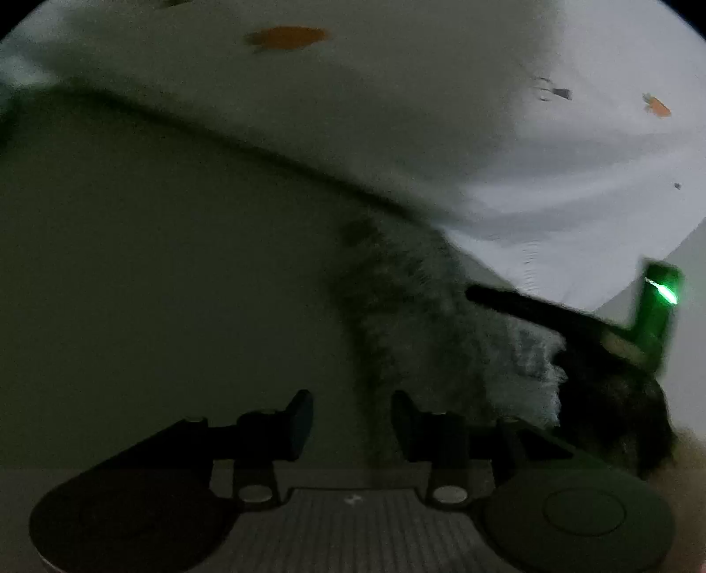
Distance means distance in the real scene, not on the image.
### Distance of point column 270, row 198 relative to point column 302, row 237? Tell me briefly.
61 mm

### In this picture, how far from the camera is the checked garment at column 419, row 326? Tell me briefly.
Roughly 348 mm.

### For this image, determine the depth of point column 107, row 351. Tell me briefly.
Somewhere near 174 mm.

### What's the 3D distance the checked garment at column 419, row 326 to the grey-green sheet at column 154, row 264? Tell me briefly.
Just about 264 mm.

